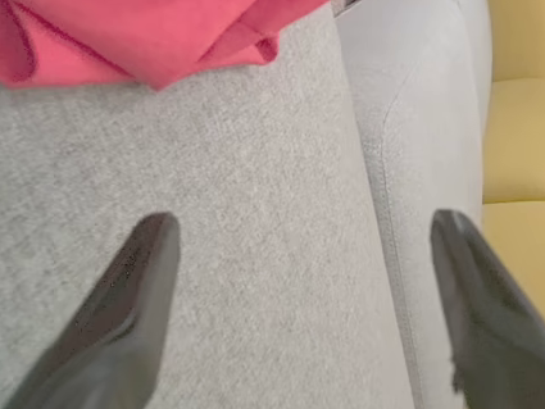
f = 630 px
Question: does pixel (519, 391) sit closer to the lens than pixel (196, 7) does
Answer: yes

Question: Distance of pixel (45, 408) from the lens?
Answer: Pixel (45, 408) appears at a camera distance of 0.071 m.

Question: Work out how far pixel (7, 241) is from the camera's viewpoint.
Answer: The image puts pixel (7, 241) at a depth of 0.129 m.

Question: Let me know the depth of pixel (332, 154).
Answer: The distance from the camera to pixel (332, 154) comes out to 0.319 m.

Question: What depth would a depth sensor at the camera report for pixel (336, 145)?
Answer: Pixel (336, 145) appears at a camera distance of 0.328 m.

